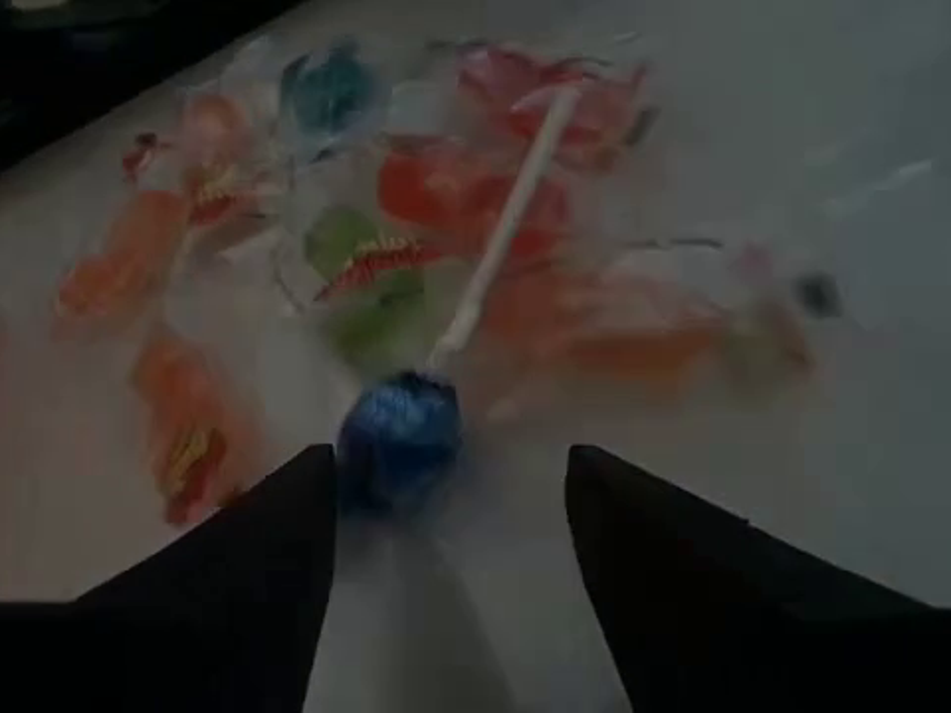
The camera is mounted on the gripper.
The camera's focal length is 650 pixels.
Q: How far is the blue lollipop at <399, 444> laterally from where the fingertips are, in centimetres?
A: Left by 1.0 cm.
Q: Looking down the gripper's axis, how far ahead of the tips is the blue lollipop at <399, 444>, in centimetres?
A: 0.6 cm.
